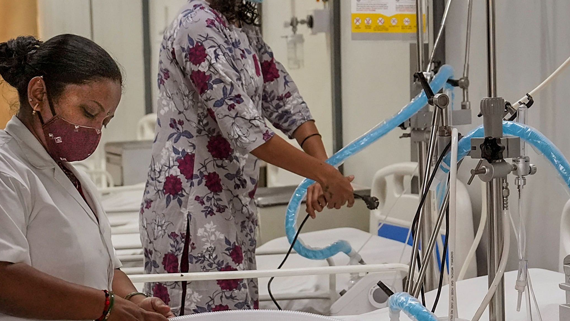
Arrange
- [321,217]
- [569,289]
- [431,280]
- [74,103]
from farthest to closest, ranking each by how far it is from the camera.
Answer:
1. [321,217]
2. [431,280]
3. [569,289]
4. [74,103]

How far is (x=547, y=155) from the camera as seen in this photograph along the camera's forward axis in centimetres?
182

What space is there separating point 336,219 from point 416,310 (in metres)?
2.59

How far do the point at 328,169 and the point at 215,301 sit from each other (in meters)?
0.50

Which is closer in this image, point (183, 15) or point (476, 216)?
point (183, 15)

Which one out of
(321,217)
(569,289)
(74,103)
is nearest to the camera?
(74,103)

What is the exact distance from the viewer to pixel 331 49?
4.56 metres

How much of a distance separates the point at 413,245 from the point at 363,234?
175 centimetres

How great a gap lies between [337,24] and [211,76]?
230 centimetres

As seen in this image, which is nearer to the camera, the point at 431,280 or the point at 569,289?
the point at 569,289

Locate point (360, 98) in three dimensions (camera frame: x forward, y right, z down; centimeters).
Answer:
(447, 38, -31)

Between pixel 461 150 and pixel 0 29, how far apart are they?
327cm

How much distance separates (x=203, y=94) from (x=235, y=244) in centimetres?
44

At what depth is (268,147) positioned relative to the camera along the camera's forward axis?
2324mm

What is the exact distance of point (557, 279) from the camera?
9.08 feet

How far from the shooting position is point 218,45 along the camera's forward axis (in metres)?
2.35

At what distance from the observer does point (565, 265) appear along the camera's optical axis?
6.67ft

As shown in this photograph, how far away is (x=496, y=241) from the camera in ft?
6.34

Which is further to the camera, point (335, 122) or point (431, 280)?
point (335, 122)

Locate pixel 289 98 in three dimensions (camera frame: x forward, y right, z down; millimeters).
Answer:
(2692, 13, -184)

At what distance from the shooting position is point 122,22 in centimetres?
487

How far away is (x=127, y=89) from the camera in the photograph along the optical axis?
198 inches

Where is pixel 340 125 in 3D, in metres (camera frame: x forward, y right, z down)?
(4.63, 0.29, -0.18)
